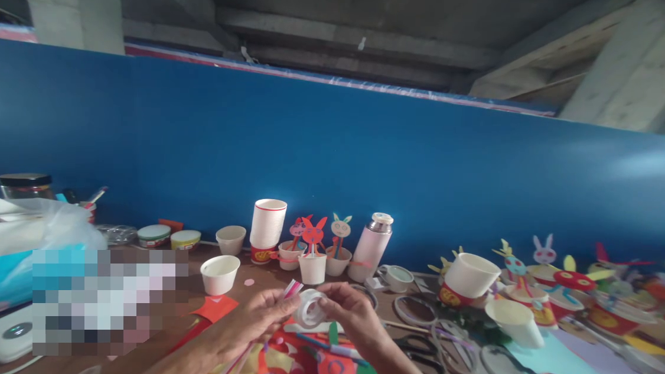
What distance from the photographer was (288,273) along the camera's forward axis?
46.6 centimetres

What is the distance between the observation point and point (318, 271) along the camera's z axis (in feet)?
1.41

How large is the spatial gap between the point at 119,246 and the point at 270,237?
395mm

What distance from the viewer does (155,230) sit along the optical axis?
0.47 meters

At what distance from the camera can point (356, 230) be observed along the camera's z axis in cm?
57.5

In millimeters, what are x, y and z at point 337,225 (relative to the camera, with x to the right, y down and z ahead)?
(13, 135, 490)

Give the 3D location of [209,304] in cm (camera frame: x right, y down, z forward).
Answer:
(-23.6, 29.8, 34.1)

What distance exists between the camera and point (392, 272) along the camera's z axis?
0.49 meters

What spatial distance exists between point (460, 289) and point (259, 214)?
0.50 m

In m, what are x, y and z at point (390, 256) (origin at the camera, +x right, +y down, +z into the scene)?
(0.177, 0.287, 0.579)

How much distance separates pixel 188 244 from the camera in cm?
46.5

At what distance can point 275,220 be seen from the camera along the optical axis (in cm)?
43.5

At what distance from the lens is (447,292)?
0.44m

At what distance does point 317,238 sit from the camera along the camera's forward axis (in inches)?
18.35

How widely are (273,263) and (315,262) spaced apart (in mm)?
140

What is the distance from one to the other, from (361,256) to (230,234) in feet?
1.10

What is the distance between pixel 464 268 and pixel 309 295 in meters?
0.36
